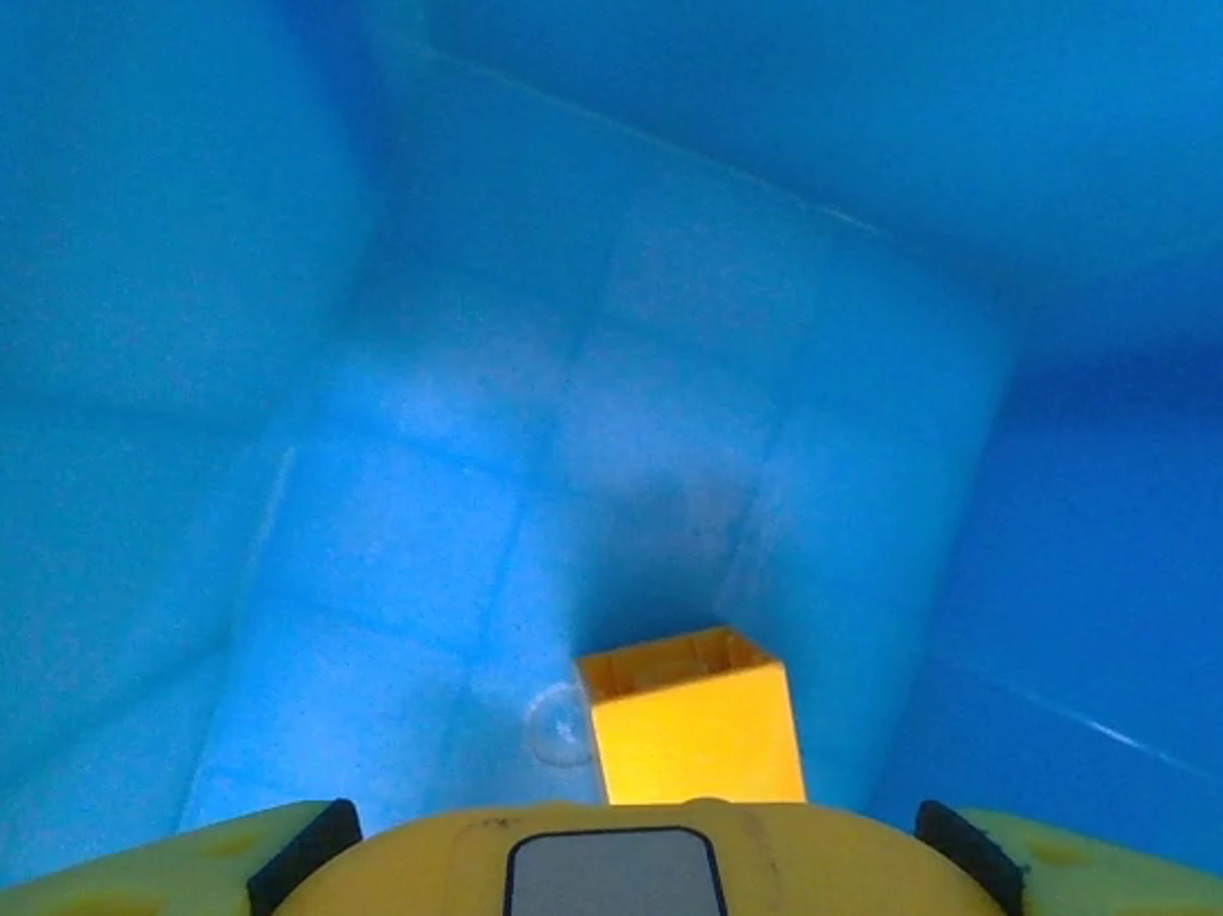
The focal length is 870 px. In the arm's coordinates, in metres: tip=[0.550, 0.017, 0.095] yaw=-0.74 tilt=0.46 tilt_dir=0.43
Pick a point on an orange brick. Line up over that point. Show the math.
Orange brick: at (688, 725)
Going straight down, the gripper lands at: (638, 850)
Error right in the image: about 0.016 m
Error up in the image: about 0.000 m
Image right, in the arm's axes = (cos(yaw), sin(yaw)) = (cos(-0.74), sin(-0.74)) = (0.738, -0.674)
Image up, in the arm's axes = (-sin(yaw), cos(yaw)) = (0.674, 0.738)
Move = error right * image right + error up * image up = 0.016 * (0.738, -0.674) + 0.000 * (0.674, 0.738) = (0.012, -0.011) m
Goal = tip + move = (0.550, 0.017) + (0.012, -0.011) = (0.562, 0.006) m
Distance to move = sqrt(0.012^2 + (-0.011)^2) = 0.016 m
Lined up to begin with (within 0.02 m)? 0.016 < 0.02, so yes
